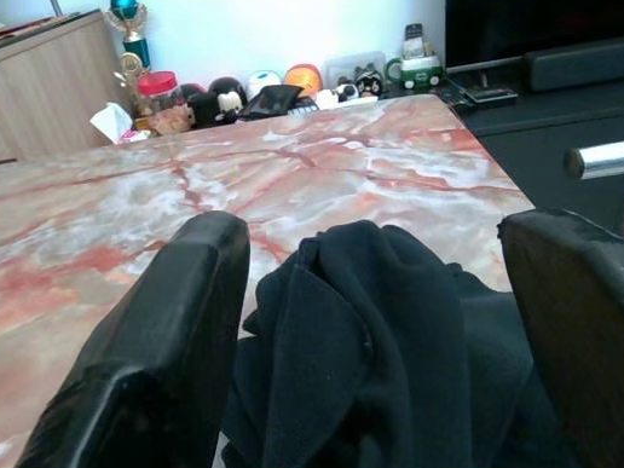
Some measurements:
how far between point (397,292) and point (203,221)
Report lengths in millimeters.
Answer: 109
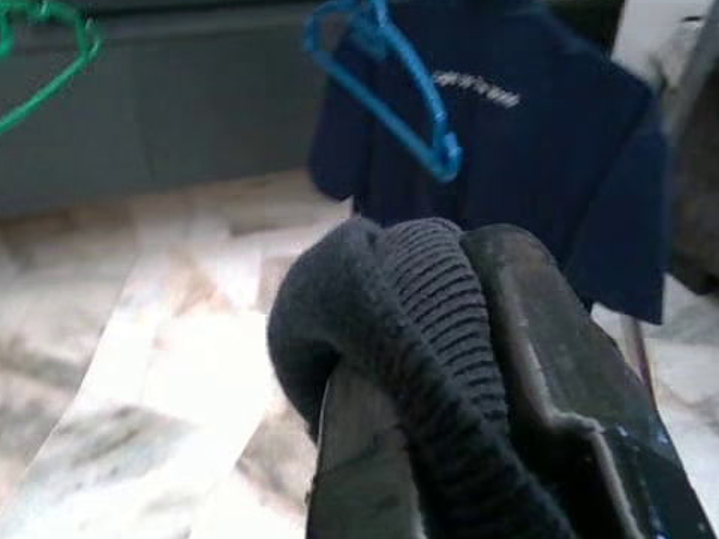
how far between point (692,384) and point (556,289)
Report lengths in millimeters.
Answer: 1267
